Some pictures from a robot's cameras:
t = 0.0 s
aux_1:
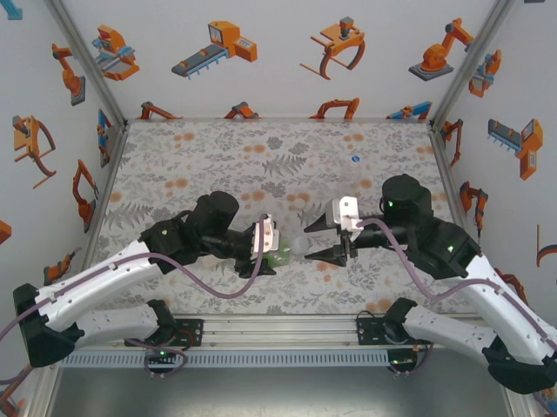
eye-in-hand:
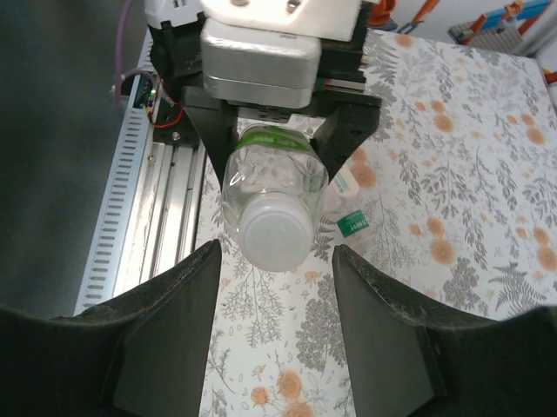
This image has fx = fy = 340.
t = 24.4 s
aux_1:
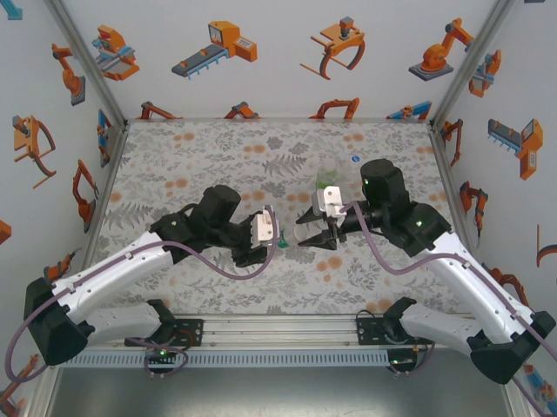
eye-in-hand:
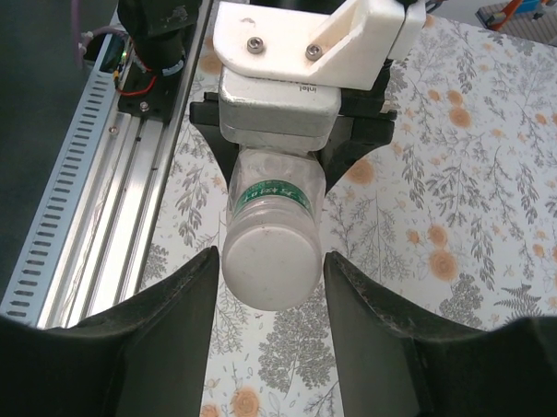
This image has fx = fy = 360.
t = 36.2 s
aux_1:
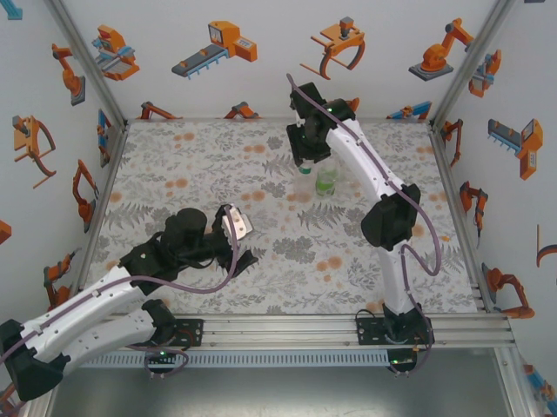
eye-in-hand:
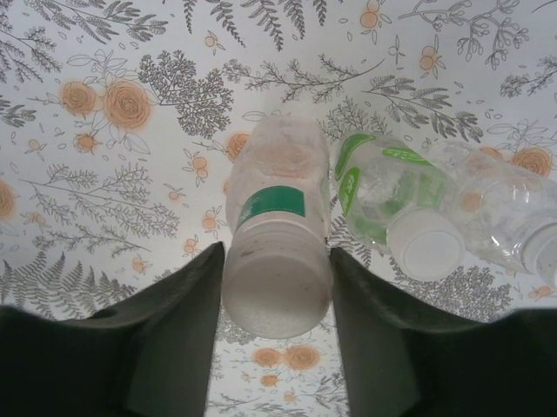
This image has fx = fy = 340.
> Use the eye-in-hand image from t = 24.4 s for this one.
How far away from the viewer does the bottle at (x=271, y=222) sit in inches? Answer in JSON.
{"estimate_in": 5.4}
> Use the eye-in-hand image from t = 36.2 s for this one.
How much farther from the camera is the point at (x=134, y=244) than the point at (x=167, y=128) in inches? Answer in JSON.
{"estimate_in": 1.9}
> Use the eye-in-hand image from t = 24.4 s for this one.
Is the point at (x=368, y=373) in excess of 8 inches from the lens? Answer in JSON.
{"estimate": false}
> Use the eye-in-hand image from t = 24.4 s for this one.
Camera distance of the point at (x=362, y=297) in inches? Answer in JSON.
{"estimate_in": 3.7}
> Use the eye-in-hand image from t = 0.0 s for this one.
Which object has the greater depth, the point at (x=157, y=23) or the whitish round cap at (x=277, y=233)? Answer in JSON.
{"estimate": "point at (x=157, y=23)"}
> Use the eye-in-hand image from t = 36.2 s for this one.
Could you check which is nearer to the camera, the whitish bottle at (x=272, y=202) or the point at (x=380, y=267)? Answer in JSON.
{"estimate": "whitish bottle at (x=272, y=202)"}
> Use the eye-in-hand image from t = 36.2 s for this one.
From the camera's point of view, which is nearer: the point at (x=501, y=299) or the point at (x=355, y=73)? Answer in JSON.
{"estimate": "point at (x=355, y=73)"}
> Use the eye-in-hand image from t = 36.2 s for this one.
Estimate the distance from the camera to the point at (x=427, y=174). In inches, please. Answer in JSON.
{"estimate_in": 7.3}
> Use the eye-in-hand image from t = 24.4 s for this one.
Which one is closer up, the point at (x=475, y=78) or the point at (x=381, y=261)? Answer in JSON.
{"estimate": "point at (x=381, y=261)"}
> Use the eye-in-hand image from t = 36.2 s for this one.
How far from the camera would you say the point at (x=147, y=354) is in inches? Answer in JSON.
{"estimate_in": 2.4}
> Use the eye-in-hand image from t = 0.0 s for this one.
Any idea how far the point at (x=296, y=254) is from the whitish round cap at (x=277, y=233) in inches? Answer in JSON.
{"estimate_in": 0.5}
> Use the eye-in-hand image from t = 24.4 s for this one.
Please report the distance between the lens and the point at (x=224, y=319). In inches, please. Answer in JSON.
{"estimate_in": 16.1}
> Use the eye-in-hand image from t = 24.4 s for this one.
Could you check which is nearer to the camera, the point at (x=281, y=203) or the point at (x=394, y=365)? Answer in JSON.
{"estimate": "point at (x=394, y=365)"}
